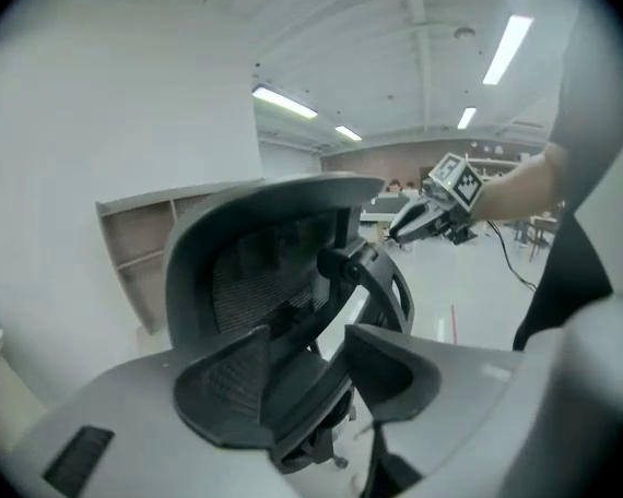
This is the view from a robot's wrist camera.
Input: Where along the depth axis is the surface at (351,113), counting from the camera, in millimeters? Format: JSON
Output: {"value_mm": 2960}
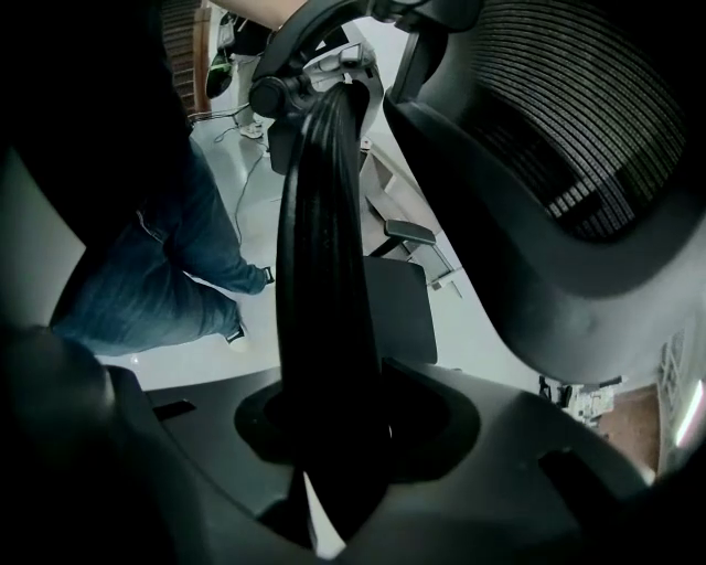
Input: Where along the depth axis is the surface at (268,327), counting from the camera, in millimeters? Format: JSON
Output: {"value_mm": 919}
